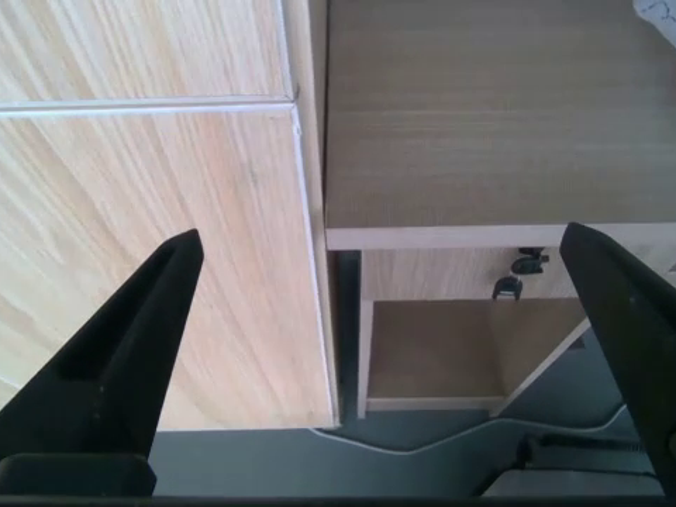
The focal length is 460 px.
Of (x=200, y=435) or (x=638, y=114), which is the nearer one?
(x=638, y=114)

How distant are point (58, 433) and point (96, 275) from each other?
379 mm

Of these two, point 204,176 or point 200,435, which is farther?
point 200,435

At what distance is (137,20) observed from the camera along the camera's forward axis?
22.5 centimetres

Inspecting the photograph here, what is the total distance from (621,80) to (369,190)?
0.29m

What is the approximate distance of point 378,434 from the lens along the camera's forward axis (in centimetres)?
92.9

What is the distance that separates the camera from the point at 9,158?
0.29 m

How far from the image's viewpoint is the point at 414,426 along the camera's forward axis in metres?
0.94

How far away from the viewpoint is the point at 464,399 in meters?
0.87

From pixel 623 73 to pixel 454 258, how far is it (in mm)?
257

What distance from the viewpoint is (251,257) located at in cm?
39.2

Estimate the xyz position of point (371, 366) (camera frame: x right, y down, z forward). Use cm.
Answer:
(6.4, 21.9, 88.8)

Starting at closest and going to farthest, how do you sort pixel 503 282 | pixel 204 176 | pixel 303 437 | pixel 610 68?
pixel 204 176, pixel 503 282, pixel 610 68, pixel 303 437

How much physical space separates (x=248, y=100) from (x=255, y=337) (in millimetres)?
323

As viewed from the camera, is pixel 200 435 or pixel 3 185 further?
pixel 200 435

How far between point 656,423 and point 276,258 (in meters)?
0.33

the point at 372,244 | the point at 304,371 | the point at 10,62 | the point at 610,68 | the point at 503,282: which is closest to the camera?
the point at 10,62

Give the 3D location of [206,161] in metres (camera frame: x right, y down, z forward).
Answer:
(-0.085, -0.059, 0.301)

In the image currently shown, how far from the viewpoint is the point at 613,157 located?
39.4cm

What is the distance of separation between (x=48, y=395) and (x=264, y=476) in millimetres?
914

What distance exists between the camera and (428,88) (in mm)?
448

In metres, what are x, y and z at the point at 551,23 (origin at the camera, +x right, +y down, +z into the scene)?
(0.233, -0.251, 0.510)

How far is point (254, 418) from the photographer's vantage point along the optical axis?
0.80m
